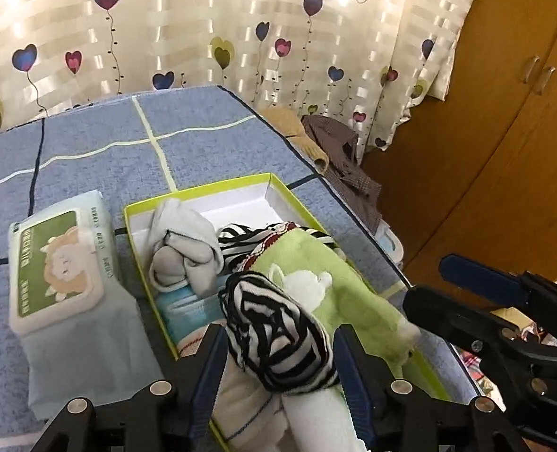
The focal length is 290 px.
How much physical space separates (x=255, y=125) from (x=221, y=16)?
302 millimetres

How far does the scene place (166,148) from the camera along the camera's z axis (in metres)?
0.342

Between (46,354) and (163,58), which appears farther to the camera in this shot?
(163,58)

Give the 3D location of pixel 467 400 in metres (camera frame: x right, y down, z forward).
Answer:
(0.179, 0.157, 0.193)

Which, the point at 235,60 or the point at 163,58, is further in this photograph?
the point at 235,60

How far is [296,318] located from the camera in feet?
0.467

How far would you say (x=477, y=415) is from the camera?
0.052 meters

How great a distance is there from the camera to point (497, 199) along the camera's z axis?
68.9 cm

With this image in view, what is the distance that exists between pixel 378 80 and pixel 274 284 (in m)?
0.799

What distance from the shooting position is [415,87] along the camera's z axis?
732mm

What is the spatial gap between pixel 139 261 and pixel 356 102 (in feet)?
2.660

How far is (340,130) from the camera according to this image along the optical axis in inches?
34.01

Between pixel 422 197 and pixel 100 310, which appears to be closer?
pixel 100 310

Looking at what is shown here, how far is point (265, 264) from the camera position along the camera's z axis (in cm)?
17.1

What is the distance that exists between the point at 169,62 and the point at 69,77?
19.9cm

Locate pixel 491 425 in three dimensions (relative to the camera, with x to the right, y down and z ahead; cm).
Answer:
(5.7, 5.0, 4.7)

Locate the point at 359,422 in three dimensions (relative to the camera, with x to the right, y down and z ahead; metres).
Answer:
(0.024, 0.058, 0.069)

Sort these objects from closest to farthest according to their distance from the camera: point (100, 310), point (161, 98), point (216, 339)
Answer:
point (216, 339) → point (100, 310) → point (161, 98)

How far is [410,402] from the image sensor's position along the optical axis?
2.48 inches

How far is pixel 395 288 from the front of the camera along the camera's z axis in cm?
26.1

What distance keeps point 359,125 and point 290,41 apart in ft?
1.209

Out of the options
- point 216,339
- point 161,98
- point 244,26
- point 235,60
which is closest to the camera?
point 216,339

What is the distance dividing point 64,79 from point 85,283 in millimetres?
475
